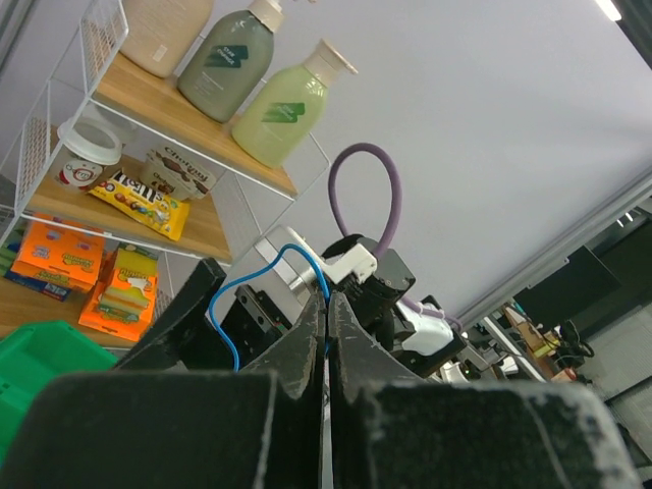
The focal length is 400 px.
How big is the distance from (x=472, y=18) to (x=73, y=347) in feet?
2.62

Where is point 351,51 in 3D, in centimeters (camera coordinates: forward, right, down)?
(67.2, 3.3, -32.8)

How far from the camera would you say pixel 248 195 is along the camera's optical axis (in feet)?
2.50

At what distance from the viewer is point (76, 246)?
2.036 feet

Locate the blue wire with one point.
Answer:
(212, 308)

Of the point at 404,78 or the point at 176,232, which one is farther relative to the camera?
the point at 404,78

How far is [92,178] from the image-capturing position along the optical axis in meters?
0.50

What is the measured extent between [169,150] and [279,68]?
0.23 meters

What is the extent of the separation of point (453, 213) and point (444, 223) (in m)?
0.03

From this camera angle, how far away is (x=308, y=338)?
0.10m

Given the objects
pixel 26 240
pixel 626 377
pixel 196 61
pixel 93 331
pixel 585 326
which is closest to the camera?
pixel 196 61

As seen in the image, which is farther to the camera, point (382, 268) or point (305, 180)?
point (305, 180)

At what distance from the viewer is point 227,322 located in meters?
0.31

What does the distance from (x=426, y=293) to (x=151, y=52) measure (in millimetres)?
683

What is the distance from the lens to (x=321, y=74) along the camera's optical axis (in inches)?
20.51

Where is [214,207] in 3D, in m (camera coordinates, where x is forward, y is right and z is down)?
(0.725, -0.214, -0.069)

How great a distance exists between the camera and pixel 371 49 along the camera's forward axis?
0.67 m

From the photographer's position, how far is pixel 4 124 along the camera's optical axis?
0.77m
